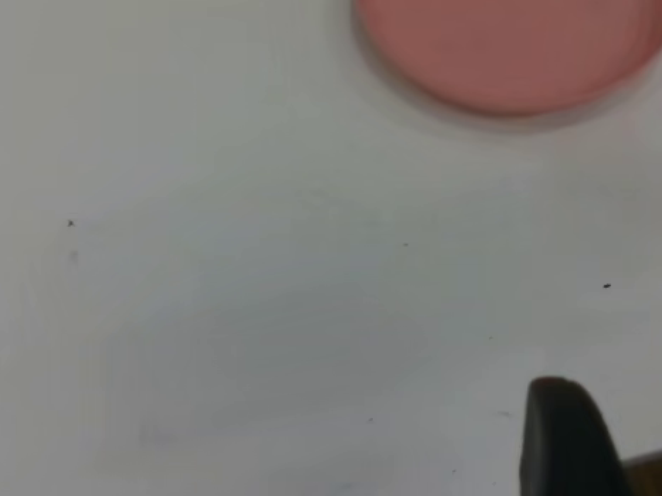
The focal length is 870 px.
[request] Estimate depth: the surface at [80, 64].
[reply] Around 21.2 in.
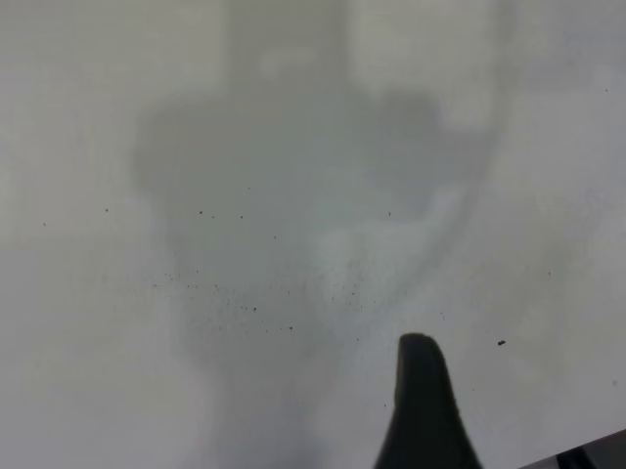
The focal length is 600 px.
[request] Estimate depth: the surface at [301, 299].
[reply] Around 11.4 in.
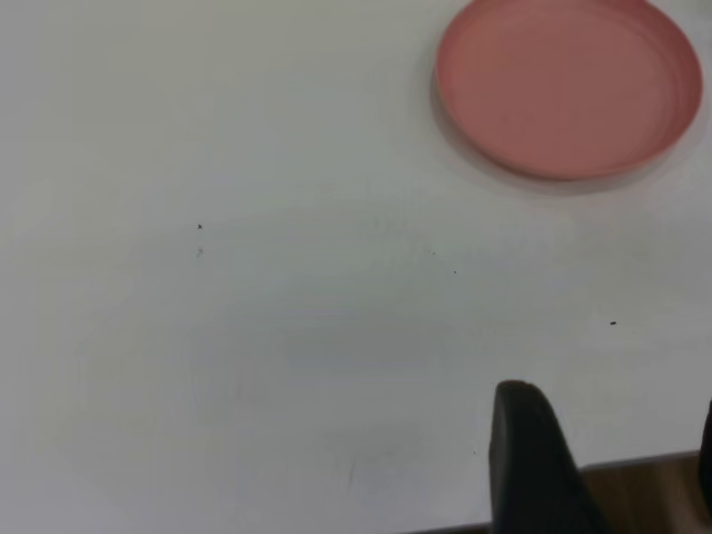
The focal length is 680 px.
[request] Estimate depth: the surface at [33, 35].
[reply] Around 23.1 in.
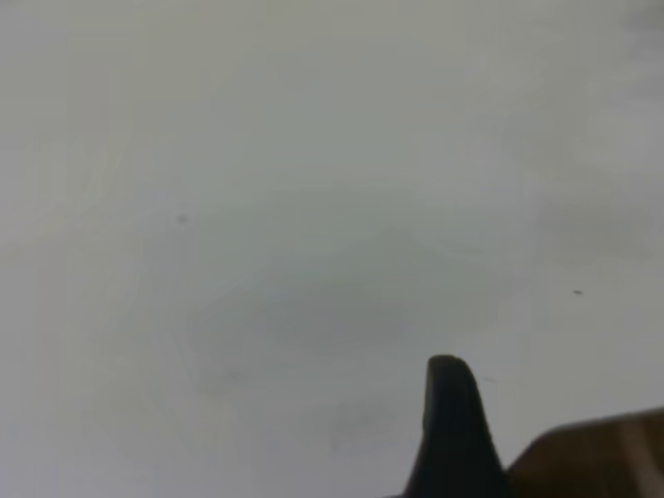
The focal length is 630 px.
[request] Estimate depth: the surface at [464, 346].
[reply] Around 17.2 in.
